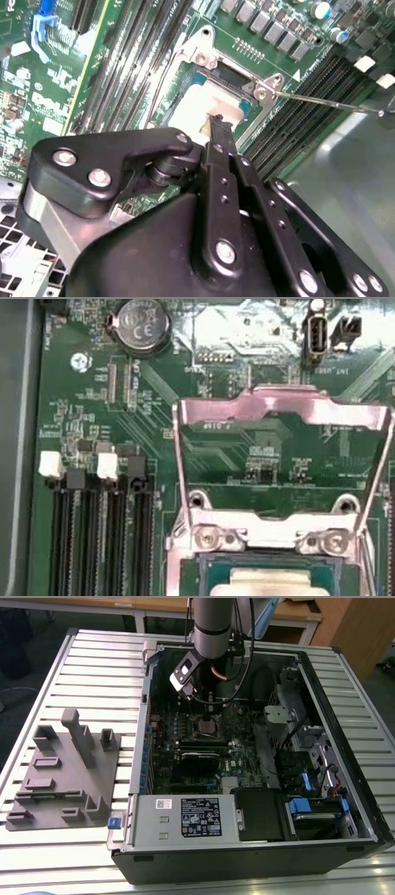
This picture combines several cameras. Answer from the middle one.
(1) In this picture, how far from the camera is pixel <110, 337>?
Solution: ~0.197 metres
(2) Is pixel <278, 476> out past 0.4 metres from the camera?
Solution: No
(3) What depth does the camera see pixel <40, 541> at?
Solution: ~0.192 metres
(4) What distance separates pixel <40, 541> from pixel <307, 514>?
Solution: ~0.099 metres
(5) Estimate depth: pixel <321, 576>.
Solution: ~0.176 metres
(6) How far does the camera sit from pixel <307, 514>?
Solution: ~0.182 metres
